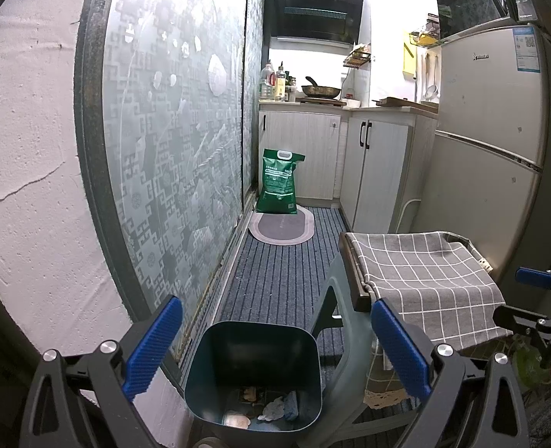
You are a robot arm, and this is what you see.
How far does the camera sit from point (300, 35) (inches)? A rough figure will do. 61in
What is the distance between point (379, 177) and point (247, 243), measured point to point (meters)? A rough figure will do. 0.73m
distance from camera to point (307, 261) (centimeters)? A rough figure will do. 113cm
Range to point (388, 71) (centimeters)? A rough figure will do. 122cm
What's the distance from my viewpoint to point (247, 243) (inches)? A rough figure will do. 49in
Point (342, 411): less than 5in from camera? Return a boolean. false
